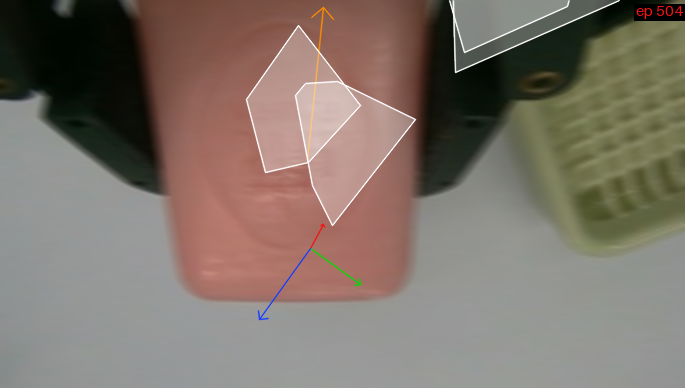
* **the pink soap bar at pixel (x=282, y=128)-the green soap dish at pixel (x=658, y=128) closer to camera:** The pink soap bar
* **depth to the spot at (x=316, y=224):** 76 mm
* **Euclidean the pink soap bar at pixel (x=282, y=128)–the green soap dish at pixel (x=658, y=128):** 162 mm
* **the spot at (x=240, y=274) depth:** 80 mm
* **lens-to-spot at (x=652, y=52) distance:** 150 mm
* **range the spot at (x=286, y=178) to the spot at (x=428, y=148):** 25 mm
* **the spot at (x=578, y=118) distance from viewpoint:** 162 mm
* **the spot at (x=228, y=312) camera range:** 232 mm
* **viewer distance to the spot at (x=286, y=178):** 73 mm
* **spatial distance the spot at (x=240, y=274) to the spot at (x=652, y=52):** 159 mm
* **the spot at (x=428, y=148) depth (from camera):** 76 mm
